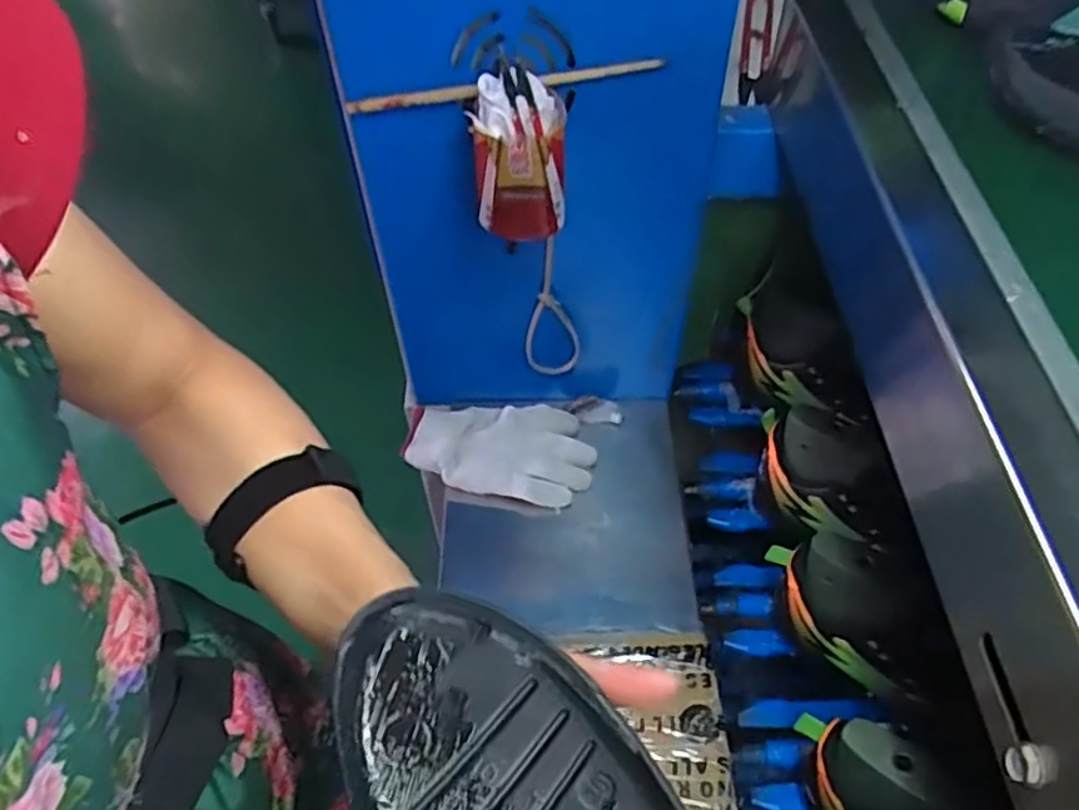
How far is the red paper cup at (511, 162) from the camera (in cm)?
54.8
